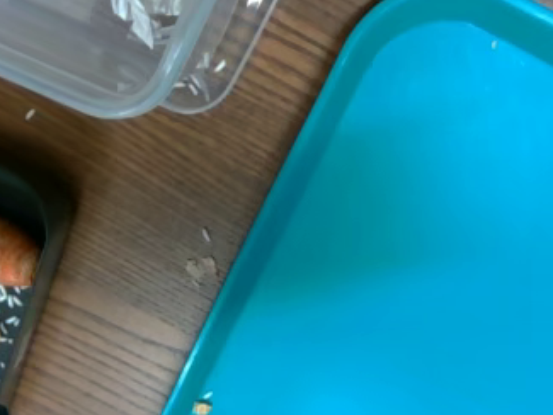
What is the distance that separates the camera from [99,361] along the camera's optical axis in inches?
11.59

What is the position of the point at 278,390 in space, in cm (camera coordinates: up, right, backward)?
(-9.6, 0.1, -28.6)

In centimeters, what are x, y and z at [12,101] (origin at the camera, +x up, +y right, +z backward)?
(5.0, -12.6, -26.8)

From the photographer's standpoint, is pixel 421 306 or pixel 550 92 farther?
pixel 421 306

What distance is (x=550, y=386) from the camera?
26.9cm

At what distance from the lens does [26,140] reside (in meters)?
0.271

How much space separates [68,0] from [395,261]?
192 mm

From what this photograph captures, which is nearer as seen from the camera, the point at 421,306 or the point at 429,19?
the point at 429,19

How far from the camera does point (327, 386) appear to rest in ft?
0.925

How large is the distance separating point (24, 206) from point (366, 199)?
0.547ft

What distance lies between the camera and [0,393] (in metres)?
0.292

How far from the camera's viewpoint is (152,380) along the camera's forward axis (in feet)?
0.962

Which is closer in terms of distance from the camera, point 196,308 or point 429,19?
point 429,19

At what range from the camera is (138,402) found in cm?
29.7

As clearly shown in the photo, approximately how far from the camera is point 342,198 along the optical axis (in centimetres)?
26.0

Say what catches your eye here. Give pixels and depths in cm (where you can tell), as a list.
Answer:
- clear tub (102,60)
- black tray (53,213): 26.2 cm

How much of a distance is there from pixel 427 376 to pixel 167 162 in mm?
168

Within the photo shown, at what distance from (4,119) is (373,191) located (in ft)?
0.591
